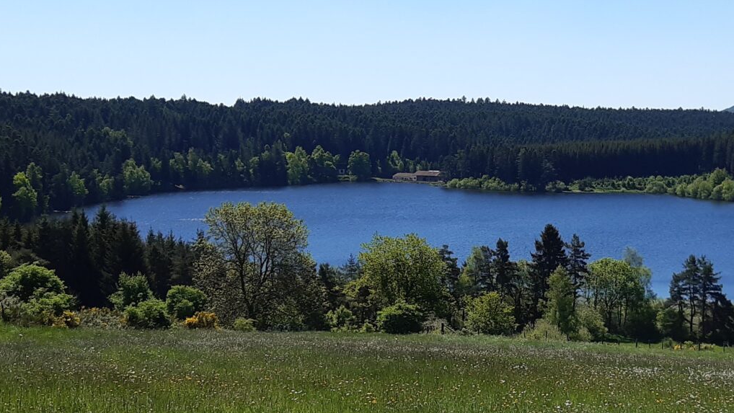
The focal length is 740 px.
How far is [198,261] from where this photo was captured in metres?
69.4

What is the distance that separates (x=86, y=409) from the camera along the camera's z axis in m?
11.4

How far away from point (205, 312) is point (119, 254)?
4288 centimetres

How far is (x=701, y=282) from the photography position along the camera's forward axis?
7140 centimetres

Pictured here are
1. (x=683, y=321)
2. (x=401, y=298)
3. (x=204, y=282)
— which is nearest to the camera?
(x=401, y=298)

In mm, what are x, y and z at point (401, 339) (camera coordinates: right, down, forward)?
(1549, 5518, 31382)

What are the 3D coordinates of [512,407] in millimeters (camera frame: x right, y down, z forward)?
(2323, 3175, 11711)

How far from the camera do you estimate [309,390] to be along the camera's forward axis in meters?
13.1

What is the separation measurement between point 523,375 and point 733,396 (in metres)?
4.30

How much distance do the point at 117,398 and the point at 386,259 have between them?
44859 millimetres

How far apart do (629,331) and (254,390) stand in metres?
69.7

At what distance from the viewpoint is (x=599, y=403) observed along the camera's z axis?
12296 mm

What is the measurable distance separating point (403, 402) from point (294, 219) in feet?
161

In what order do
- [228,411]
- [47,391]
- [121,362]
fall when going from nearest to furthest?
[228,411], [47,391], [121,362]

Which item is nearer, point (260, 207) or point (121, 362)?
point (121, 362)

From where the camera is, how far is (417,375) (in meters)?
15.6

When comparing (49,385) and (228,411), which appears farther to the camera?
(49,385)

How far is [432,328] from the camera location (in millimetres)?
50876

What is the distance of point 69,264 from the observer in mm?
83285

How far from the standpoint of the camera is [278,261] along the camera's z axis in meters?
59.2

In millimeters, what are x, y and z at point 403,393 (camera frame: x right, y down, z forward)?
(680, 3182, 12990)

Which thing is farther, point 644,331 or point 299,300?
point 644,331

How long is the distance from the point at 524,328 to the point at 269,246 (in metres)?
27.5
